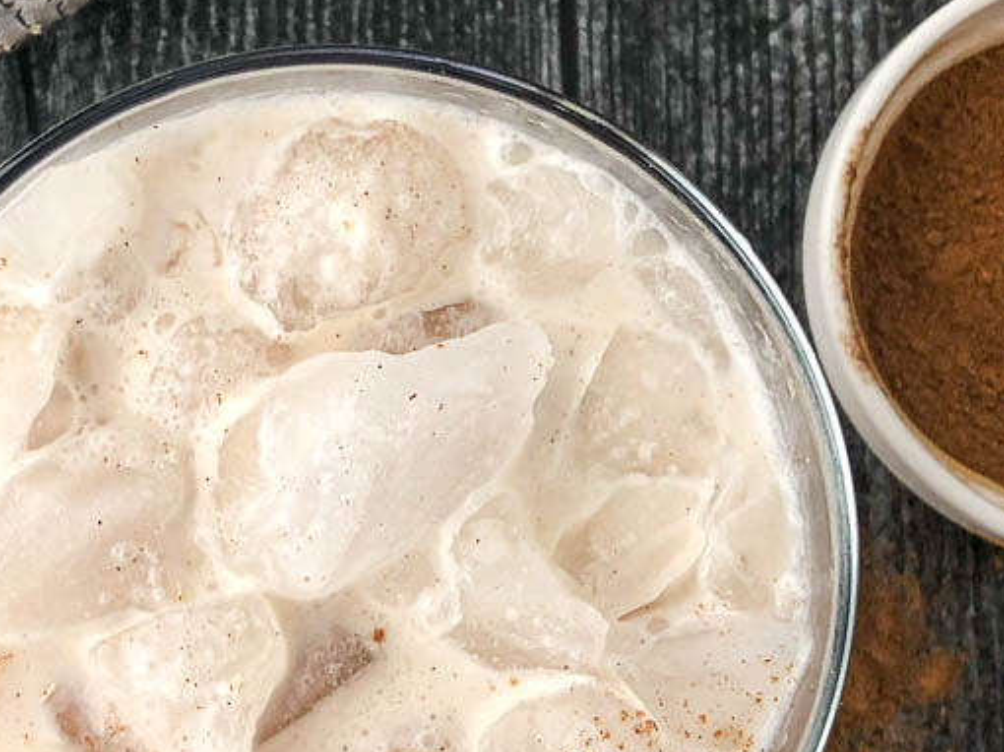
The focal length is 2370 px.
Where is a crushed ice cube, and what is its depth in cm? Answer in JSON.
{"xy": [369, 453], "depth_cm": 20.3}
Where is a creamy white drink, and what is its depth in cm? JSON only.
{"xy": [323, 558], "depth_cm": 20.4}
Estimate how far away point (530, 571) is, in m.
0.205
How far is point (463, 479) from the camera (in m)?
0.206
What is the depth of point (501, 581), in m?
0.205
